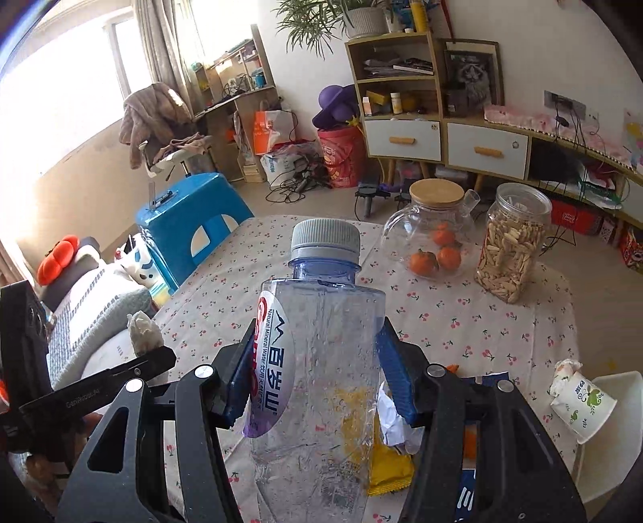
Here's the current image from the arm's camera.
> camera to the spot at (273, 234) distance pls
1: 55.9 cm 2: 32.3 cm
1
> Which of these is closer to the viewer: the spot at (446, 296) or the spot at (157, 347)?
1: the spot at (446, 296) 2: the spot at (157, 347)
2
> Camera-to-spot at (288, 54) range?
1: 74.7 cm 2: 195.0 cm 3: 120.7 cm
3
> Between the spot at (120, 297) and the spot at (327, 192), what's closest to the camera?
1: the spot at (120, 297) 2: the spot at (327, 192)
1
> How far off is the spot at (120, 297) from the spot at (288, 54)?
1: 168.0 cm 2: 494.7 cm 3: 288.3 cm
1
> How far is the spot at (365, 338) from me, looking through this camera?
1: 9.2 cm 2: 6.5 cm
1
> The spot at (273, 234) is how far from the spot at (157, 347)?
1: 12.5 cm 2: 43.0 cm 3: 23.2 cm 4: 6.8 cm
2
> How far from the spot at (327, 192) is the spot at (446, 296)?
1: 116.1 cm 2: 213.1 cm
1
